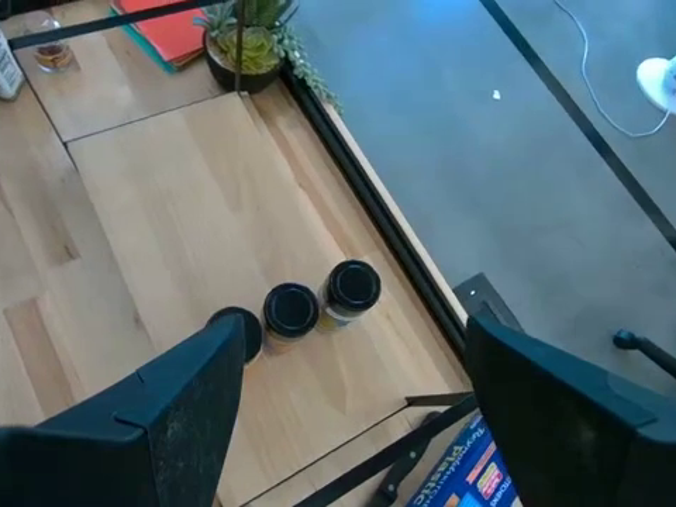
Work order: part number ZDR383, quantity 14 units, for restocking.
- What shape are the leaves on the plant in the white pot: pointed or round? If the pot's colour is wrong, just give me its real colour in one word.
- Black
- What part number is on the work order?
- The part number on the work order is ZDR383.
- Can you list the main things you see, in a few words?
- Jars, potted succulents, wooden surface, blue box, knife, white cable
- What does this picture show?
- It shows a view down past dark gripper fingers onto a light wooden surface with three lidded jars, a potted succulent arrangement and a blue box, beside a grey floor.
- From where the camera is, is the point at pixel (x=158, y=211) the more distant one compared to point (x=587, y=461)? Return JSON.
- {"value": true}
- Point (x=593, y=266) — depth in inches? Return JSON.
- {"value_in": 63.9}
- distance the point at pixel (x=158, y=211) and point (x=587, y=461)
In inches, please. Return JSON.
- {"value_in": 18.3}
